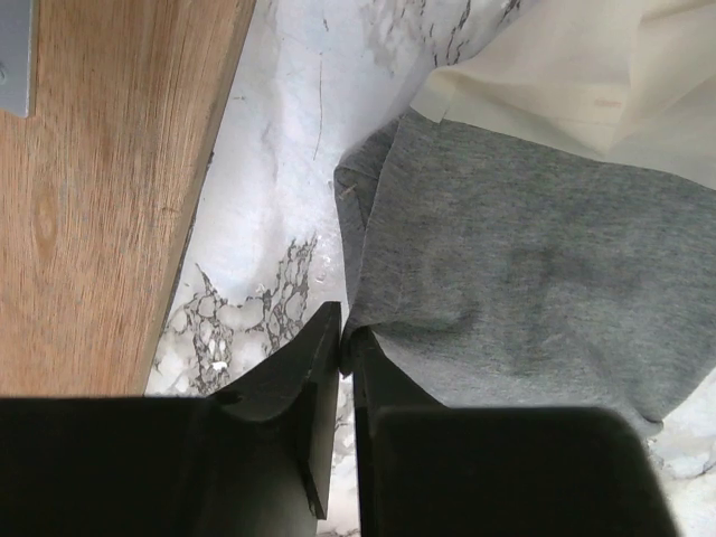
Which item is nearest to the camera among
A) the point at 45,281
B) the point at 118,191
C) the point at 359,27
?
the point at 359,27

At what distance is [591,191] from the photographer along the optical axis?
163 mm

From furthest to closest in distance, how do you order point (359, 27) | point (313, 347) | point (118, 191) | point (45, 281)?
point (45, 281) → point (118, 191) → point (359, 27) → point (313, 347)

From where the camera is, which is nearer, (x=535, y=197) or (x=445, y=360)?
(x=535, y=197)

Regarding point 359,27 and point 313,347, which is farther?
point 359,27

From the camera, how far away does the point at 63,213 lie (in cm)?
18.1

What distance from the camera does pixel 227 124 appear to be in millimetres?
170

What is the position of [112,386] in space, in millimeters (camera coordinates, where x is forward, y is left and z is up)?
(225, 129, -58)

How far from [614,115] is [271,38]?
0.117 m

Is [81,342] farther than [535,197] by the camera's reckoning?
Yes

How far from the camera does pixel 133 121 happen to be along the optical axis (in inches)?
6.29

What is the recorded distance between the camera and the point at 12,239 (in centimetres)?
19.0

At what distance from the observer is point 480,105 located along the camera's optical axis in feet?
0.490

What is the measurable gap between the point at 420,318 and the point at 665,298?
0.099m

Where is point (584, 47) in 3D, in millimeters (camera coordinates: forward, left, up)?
(129, -67, 67)

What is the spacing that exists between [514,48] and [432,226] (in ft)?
0.220

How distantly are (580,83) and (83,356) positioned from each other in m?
0.244

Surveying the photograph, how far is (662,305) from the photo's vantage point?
17.6cm

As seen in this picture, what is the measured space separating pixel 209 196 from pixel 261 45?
0.209ft

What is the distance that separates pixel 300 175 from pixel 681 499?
262mm

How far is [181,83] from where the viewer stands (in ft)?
0.498

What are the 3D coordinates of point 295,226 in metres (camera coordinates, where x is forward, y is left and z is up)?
(0.186, 0.028, 0.020)

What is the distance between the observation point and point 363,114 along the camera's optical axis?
0.533 feet
